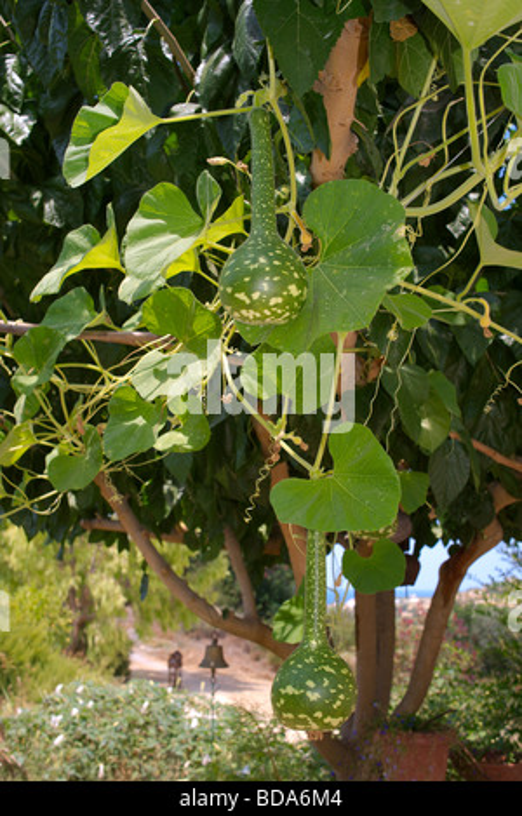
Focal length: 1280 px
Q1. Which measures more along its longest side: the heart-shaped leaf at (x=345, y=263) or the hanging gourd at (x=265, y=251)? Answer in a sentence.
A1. In the comparison of the heart-shaped leaf at (x=345, y=263) and the hanging gourd at (x=265, y=251), the larger is the hanging gourd.

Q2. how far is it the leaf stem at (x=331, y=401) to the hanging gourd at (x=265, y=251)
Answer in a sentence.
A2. A string stretched from the leaf stem at (x=331, y=401) to the hanging gourd at (x=265, y=251) would measure 0.27m.

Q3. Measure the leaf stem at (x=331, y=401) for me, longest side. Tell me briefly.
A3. Physically, the leaf stem at (x=331, y=401) is about 0.20m in length.

